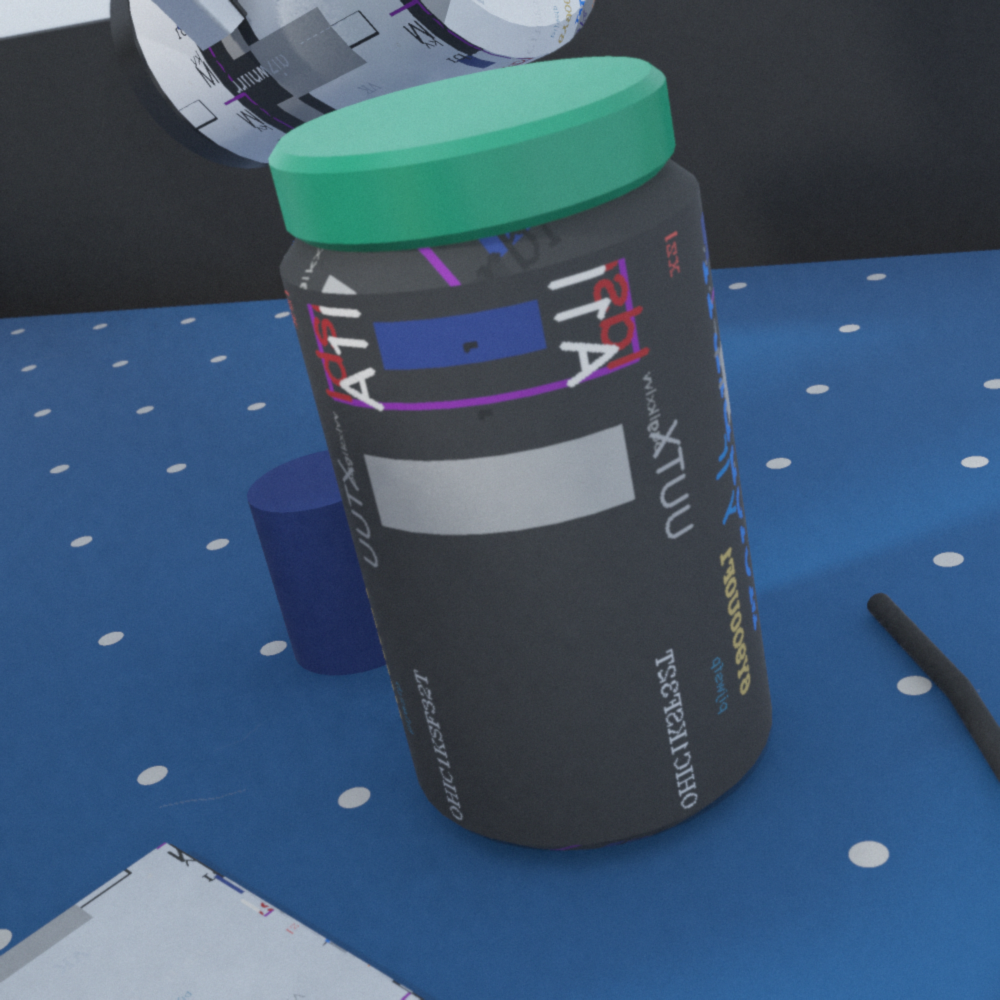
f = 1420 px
- farther from camera: the jar at (533, 443) than the spot at pixel (593, 38)? Write 1 for yes and 0 for no.
- 0
- How much further from the lens than the spot at pixel (579, 317) is the spot at pixel (491, 38)? Roughly is fine. Say it as you would aloud.
- Fourteen centimetres
- Estimate how far from the lens the spot at pixel (995, 296) is. Roughly is fine. Say it as you would aloud.
- Forty-eight centimetres
- I want to know how far the spot at pixel (491, 38) is from the jar at (533, 443). Roughly is fine. Say it as you would aloud.
- Seventeen centimetres
- i need the depth for the spot at pixel (144, 659)
Roughly is fine. Say it as you would aloud.
- Thirty-six centimetres
- From the camera, how far is the spot at pixel (286, 238)? Roughly is fine. Say it as you would aloud.
- Sixty-seven centimetres
- At what distance from the camera does the spot at pixel (208, 985) appear? Roughly is fine. Say it as you would aloud.
- Twenty-three centimetres
- how far away is the spot at pixel (995, 296) from the spot at pixel (286, 238)
Roughly is fine. Say it as you would aloud.
- Thirty-four centimetres
